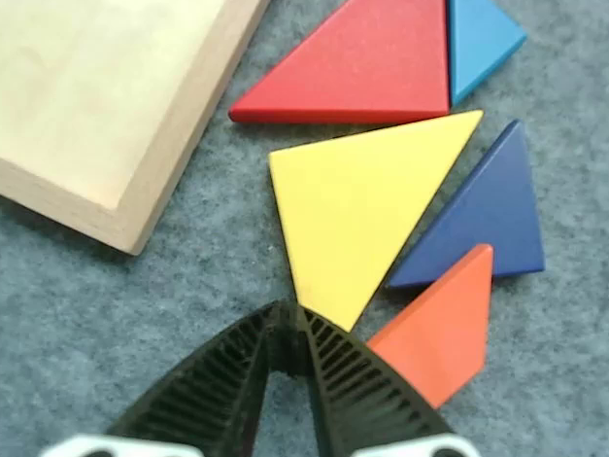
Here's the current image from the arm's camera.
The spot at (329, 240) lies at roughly 13 cm from the camera.
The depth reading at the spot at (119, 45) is 14 cm.
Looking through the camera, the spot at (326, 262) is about 13 cm away.
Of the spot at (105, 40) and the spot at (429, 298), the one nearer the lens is the spot at (429, 298).
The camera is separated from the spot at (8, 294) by 13 cm.
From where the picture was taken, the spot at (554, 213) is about 14 cm away.
